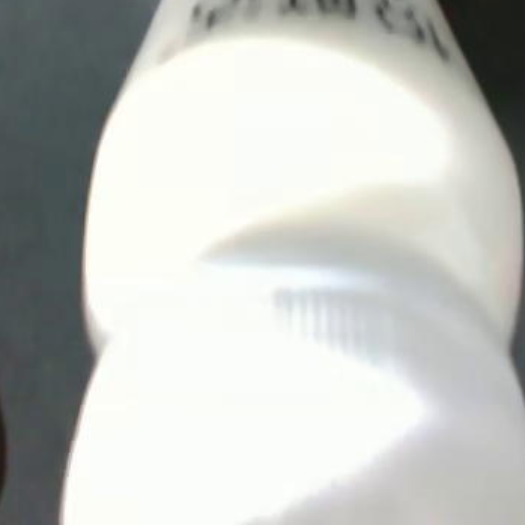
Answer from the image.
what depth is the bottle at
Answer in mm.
95
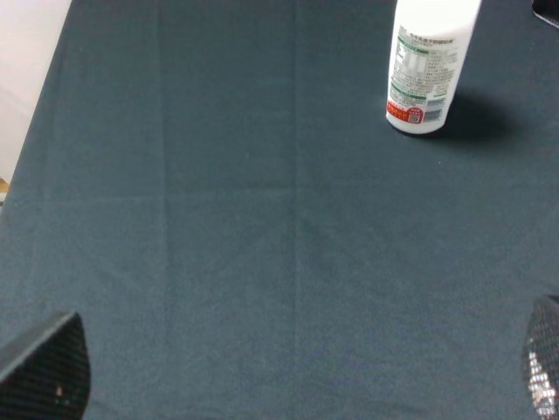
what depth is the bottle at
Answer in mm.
332
